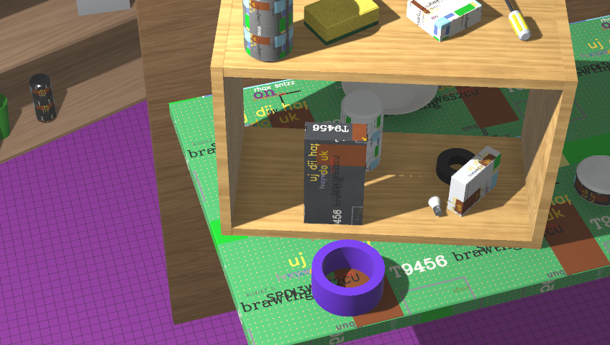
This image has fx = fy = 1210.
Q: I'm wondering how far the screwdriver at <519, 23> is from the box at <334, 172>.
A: 0.34 m.
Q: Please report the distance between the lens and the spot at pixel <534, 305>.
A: 2.81 m.
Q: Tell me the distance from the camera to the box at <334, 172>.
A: 1.75 m.
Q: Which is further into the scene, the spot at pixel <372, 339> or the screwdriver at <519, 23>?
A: The spot at pixel <372, 339>.
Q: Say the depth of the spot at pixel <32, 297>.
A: 2.82 m.
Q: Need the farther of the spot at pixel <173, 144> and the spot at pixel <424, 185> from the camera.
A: The spot at pixel <173, 144>.
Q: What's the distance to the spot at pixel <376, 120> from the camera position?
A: 1.83 m.
